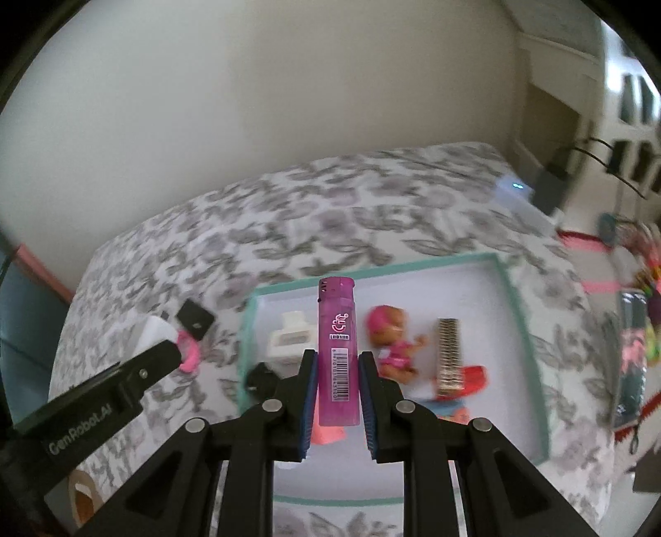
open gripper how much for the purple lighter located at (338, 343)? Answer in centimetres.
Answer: In reality, the purple lighter located at (338, 343) is 1.9 cm wide.
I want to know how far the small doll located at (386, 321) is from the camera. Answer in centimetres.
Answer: The small doll located at (386, 321) sits 22.8 cm from the camera.
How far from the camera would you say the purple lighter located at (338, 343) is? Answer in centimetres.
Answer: Looking through the camera, the purple lighter located at (338, 343) is about 12.2 cm away.
